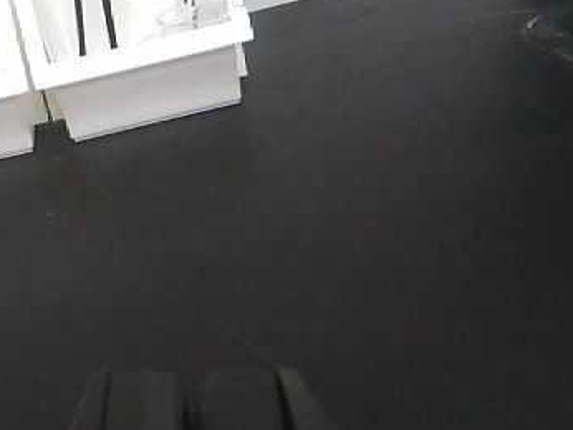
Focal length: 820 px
Pixel <457, 272> is at a depth of 0.387 meters.
From where the picture was taken, pixel <386, 374> is about 0.334 meters away.
From where the picture was taken, pixel <96, 75> is about 0.529 meters away.
The distance from the camera to pixel <570, 71> is 0.556 meters.
The depth of pixel <419, 197> is 0.447 meters.
From the viewpoint of this photo, pixel <373, 396> is 0.326 meters away.
The camera sees pixel <522, 243> at a depth of 0.400 meters.
